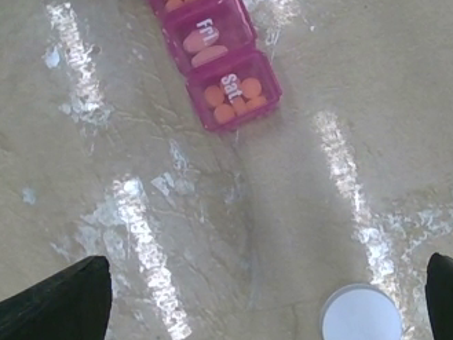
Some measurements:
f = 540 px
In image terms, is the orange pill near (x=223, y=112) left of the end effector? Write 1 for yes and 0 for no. 1
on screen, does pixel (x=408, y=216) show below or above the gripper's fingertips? Above
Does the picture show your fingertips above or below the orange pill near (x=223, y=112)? Below
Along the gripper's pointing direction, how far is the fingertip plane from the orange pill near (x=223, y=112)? Approximately 11 cm
